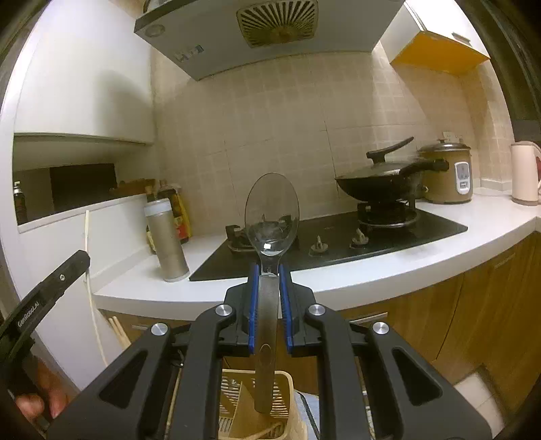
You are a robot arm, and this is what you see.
depth of the spot at pixel (x=287, y=228) (centimeters):
13.1
depth of the spot at pixel (x=342, y=255) (centimeters):
42.3
depth of the spot at pixel (x=194, y=231) (centimeters):
98.0
